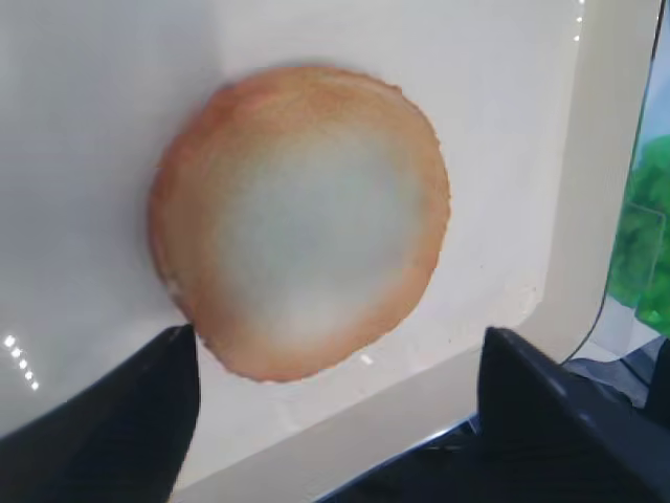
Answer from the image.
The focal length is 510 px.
Report the depth value at the spot at pixel [80, 90]. Reply in plain English. -> In this image, the depth of the spot at pixel [80, 90] is roughly 12.0 cm.
Between the spot at pixel [598, 91] and the spot at pixel [622, 320], which is further from where the shot was taken? Reply in plain English. -> Between the spot at pixel [598, 91] and the spot at pixel [622, 320], the one that lies farther from the camera is the spot at pixel [622, 320].
what depth is the spot at pixel [306, 409] at
Reply in plain English. -> In camera coordinates, the spot at pixel [306, 409] has a depth of 19.7 cm.
depth check: the spot at pixel [445, 446] vs the spot at pixel [314, 401], which is farther
Reply in plain English. -> Between the spot at pixel [445, 446] and the spot at pixel [314, 401], the one lying at greater depth is the spot at pixel [445, 446].
How far into the scene is the spot at pixel [630, 479], counting from the camera? Reply in plain English. -> The estimated depth of the spot at pixel [630, 479] from the camera is 6.3 cm.
Calculate the distance from the spot at pixel [306, 409] to the spot at pixel [314, 401]. Reply in plain English. -> As the crow flies, the spot at pixel [306, 409] to the spot at pixel [314, 401] is 0.4 cm.
How far do you reckon the spot at pixel [445, 446] is from the spot at pixel [598, 91]? Reply in plain English. -> The spot at pixel [445, 446] and the spot at pixel [598, 91] sit about 38.4 cm from each other.
